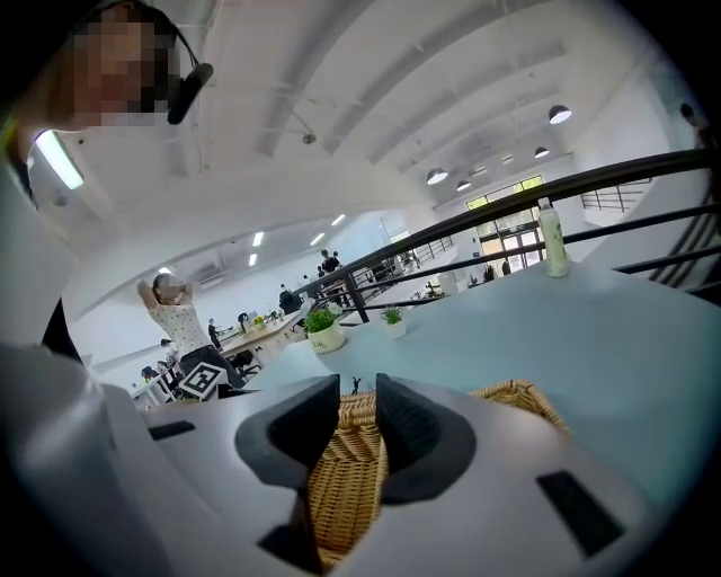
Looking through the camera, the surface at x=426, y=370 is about 29 centimeters away.
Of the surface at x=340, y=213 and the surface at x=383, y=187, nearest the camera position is the surface at x=340, y=213.
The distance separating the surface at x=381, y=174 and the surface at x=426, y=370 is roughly 542 centimeters.
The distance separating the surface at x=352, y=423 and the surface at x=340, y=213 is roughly 374 centimeters.
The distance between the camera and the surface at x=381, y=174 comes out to 434 centimeters.
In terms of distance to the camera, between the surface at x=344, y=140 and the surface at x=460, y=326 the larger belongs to the surface at x=344, y=140.
